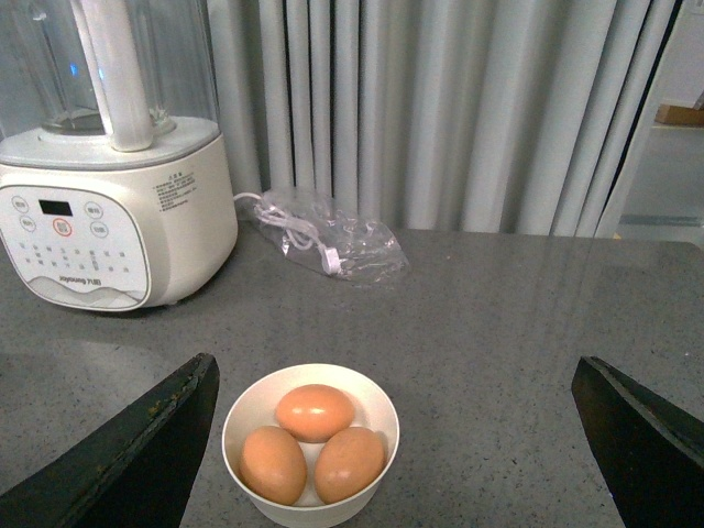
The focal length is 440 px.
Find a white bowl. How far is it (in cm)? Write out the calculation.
Pixel: (253, 409)
Endpoints: (251, 501), (372, 381)
Size in pixels = sqrt((372 - 251)**2 + (501 - 381)**2) = 170 px
Actual size ~ 11.9 cm
Depth = focal length * actual size / size in pixels = 440 * 11.9 / 170 = 30.8 cm
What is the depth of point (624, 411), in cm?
8.3
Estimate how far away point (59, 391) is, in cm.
38.0
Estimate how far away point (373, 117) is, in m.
0.59
